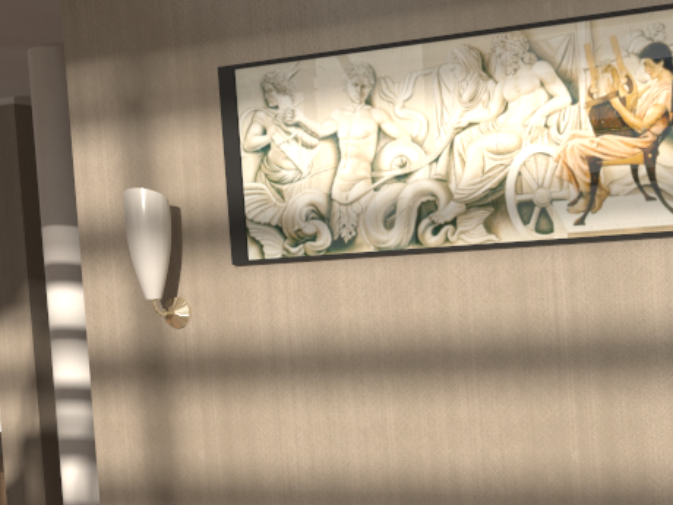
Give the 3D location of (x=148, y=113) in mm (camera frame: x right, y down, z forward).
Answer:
(-475, -352, 3381)

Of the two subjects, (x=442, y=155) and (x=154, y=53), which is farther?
(x=154, y=53)

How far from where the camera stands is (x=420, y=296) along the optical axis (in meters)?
3.03

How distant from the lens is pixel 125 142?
11.2 feet

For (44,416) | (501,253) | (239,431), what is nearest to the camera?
(501,253)

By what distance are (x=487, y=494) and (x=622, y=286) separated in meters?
0.58

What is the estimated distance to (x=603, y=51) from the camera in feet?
9.14

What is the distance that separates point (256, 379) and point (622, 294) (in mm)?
966

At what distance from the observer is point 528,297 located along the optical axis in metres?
2.90

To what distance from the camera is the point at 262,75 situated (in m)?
3.20

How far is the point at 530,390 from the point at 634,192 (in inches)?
19.9

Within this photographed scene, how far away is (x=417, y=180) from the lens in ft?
9.87

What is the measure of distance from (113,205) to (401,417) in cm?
97

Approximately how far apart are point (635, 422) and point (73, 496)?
9.74 feet

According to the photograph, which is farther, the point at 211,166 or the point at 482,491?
the point at 211,166

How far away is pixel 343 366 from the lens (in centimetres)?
313

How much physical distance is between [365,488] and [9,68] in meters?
3.21

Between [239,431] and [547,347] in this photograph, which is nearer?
[547,347]

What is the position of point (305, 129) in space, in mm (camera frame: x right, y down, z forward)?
(-73, -294, 3147)

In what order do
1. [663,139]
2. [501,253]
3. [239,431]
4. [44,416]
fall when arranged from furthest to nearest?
[44,416]
[239,431]
[501,253]
[663,139]

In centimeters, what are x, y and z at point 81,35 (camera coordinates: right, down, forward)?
(-66, -56, 347)

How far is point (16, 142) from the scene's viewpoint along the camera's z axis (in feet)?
21.5

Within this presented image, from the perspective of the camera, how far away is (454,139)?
2961 mm
